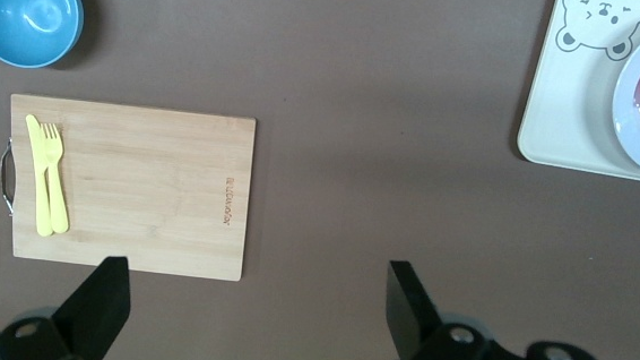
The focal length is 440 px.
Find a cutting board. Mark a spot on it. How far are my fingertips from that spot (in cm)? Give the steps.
Where the fingertips would meet: pixel (258, 285), depth ~ 16.4 cm
Cutting board: pixel (155, 179), depth ~ 60.3 cm
Ahead = object depth - fingertip depth = 60.3 - 16.4 = 43.9 cm
Right of the fingertips ~ -17.0 cm
Down from the fingertips ~ 2.1 cm
Distance = sqrt(ahead**2 + right**2 + down**2) = sqrt(43.9**2 + (-17.0)**2 + 2.1**2) = 47.1 cm
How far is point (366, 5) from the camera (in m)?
0.572
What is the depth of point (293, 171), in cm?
61.3
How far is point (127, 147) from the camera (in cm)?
59.4
